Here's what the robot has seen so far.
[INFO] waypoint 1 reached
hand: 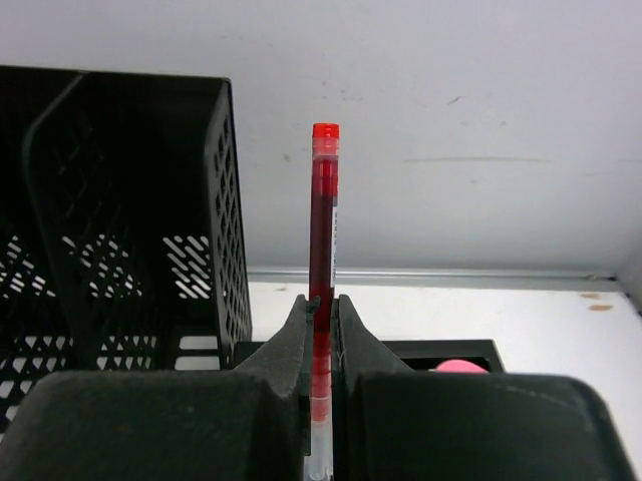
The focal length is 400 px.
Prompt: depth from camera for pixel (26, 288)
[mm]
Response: 313 mm

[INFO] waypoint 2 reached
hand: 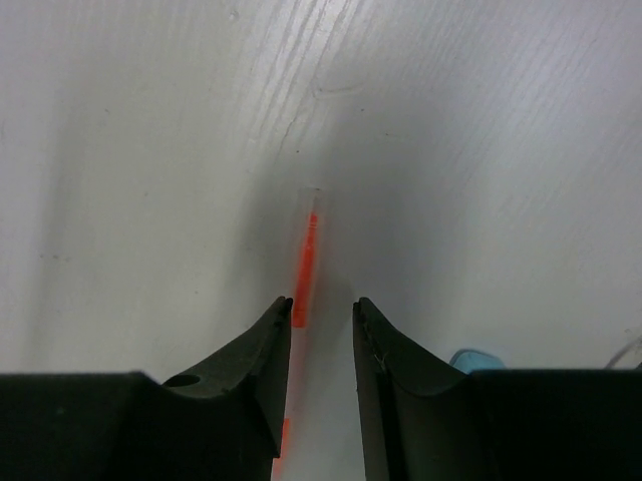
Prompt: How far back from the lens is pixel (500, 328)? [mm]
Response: 159 mm

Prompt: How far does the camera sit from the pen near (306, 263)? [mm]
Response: 151 mm

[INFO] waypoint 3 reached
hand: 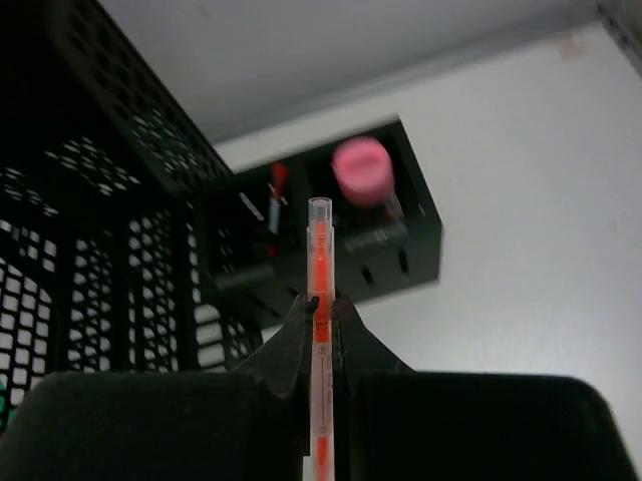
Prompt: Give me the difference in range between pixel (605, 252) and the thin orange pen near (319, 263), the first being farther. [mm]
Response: 223 mm

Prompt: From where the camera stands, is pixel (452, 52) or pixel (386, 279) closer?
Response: pixel (386, 279)

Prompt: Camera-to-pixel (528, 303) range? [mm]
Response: 360 mm

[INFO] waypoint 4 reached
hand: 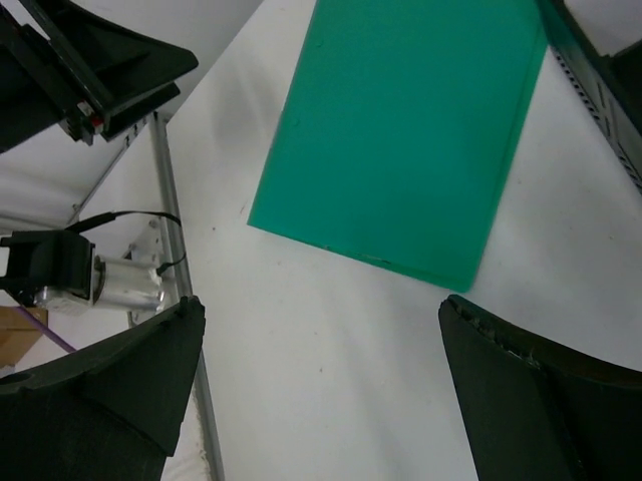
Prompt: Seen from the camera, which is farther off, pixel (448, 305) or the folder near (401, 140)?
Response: the folder near (401, 140)

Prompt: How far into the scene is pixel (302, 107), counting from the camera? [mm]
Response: 401 mm

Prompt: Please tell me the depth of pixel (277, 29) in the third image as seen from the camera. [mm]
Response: 460 mm

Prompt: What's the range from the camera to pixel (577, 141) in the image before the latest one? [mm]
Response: 412 mm

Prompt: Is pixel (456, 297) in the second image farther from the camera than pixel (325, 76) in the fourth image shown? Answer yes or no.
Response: no

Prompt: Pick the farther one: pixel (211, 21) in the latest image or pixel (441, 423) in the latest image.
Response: pixel (211, 21) in the latest image

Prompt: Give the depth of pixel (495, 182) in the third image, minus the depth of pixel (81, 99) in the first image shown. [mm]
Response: 195 mm

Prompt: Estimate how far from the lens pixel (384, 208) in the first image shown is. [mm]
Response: 476 mm

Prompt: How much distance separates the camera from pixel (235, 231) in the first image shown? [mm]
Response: 279 mm

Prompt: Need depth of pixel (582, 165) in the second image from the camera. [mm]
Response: 134 mm

